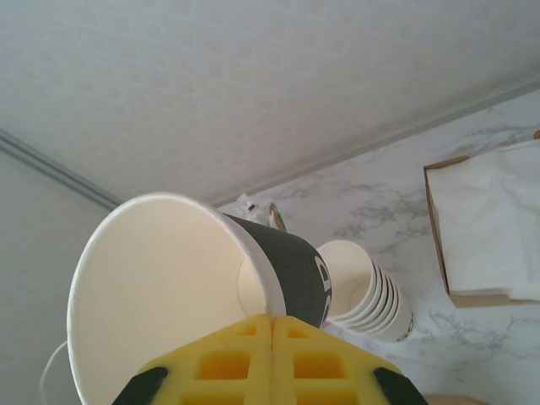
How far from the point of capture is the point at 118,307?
0.138 metres

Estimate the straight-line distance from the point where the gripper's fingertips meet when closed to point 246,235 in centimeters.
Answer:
2.8

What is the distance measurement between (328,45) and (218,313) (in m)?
0.476

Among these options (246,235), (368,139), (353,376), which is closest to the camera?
(353,376)

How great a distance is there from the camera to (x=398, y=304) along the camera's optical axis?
1.278 ft

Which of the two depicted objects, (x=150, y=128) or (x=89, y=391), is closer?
(x=89, y=391)

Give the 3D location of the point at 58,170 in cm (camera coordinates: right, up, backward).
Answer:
(-52.6, 8.5, -82.2)

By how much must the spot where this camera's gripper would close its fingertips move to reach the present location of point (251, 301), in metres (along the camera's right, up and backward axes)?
(-0.011, -0.017, -0.088)

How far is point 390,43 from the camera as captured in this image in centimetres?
51.0

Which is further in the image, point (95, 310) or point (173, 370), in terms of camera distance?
point (95, 310)

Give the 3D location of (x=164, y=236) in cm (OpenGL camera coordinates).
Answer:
(-4.5, -1.4, -14.3)

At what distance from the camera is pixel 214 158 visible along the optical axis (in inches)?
29.84

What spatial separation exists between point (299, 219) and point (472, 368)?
15.01 inches

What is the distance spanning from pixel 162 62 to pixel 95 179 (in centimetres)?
44.6

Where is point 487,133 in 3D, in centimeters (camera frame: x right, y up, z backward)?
(35.7, 11.7, -54.3)

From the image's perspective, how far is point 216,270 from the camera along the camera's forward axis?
0.173 meters

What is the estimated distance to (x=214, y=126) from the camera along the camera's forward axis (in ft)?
2.217

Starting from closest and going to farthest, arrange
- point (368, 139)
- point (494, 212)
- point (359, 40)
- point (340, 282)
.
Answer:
point (340, 282) < point (494, 212) < point (359, 40) < point (368, 139)

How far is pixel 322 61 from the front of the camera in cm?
54.1

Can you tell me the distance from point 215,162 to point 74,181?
1.268ft

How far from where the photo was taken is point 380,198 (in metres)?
0.602

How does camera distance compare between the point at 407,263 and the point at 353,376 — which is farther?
the point at 407,263

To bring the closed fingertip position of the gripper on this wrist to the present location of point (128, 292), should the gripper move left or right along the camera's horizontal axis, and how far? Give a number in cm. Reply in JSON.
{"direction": "left", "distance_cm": 6.1}

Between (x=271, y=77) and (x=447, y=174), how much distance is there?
32.5cm

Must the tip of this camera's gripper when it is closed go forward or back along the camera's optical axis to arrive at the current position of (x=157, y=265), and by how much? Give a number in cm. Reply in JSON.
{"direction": "forward", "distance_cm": 5.6}

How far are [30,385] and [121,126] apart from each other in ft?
1.847

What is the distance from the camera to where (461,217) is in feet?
1.493
